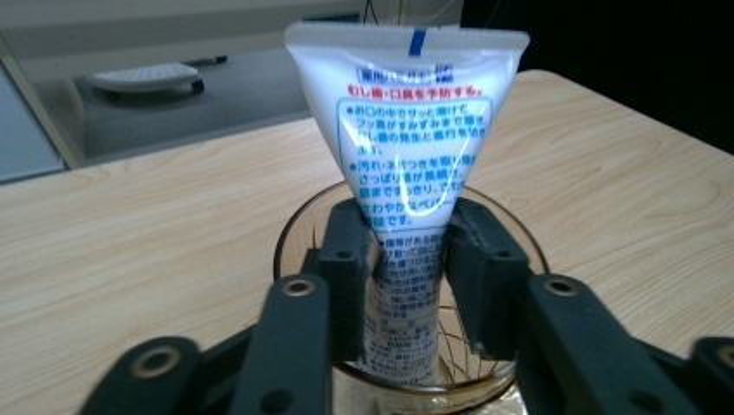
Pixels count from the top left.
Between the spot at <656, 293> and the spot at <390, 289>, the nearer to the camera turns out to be the spot at <390, 289>.
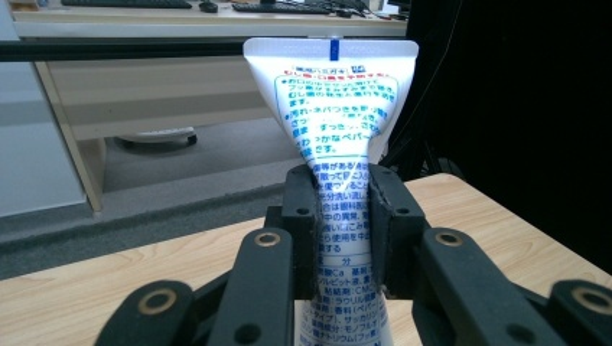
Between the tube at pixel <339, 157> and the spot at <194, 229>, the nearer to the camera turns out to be the tube at pixel <339, 157>.
